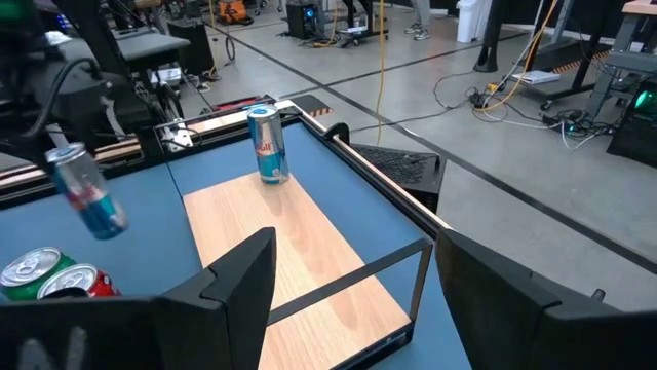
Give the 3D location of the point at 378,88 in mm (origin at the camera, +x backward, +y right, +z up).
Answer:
(-3440, 471, 1016)

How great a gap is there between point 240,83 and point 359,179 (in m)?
3.475

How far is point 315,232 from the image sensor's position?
0.506m

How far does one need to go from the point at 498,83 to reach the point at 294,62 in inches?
96.55

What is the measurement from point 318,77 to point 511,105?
2.019 meters

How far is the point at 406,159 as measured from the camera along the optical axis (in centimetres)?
122.8

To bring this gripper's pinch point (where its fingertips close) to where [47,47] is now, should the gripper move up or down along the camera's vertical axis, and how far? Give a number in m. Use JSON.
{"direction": "up", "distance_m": 0.173}

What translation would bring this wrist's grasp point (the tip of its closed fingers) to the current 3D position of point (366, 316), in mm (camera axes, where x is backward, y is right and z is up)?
(-279, 29, -131)

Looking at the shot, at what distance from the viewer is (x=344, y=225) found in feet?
1.902

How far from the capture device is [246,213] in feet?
1.819

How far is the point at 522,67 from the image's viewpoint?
3602mm

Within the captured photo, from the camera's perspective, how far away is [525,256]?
1.580 metres

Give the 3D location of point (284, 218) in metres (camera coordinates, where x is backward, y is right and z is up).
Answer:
(-0.540, -0.077, -0.050)

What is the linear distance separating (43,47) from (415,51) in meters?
4.600

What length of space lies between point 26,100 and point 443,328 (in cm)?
55.1

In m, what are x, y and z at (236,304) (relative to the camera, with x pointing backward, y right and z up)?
(-0.068, -0.020, -0.024)

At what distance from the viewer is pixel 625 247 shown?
1.594m

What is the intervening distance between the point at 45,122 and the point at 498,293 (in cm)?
47.2

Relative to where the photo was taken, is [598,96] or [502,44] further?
[502,44]

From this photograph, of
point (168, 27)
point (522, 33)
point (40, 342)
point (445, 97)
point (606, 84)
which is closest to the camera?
point (40, 342)

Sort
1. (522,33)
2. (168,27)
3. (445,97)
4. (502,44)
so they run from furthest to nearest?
(522,33), (502,44), (168,27), (445,97)

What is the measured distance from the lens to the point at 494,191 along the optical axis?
1991mm

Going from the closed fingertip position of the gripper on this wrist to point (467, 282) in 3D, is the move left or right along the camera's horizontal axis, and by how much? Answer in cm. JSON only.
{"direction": "right", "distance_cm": 2.4}

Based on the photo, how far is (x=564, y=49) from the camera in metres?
3.643

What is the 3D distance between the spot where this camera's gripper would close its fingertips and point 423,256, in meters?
0.217

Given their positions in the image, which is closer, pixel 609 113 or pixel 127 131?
pixel 127 131

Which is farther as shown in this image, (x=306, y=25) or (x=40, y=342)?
(x=306, y=25)
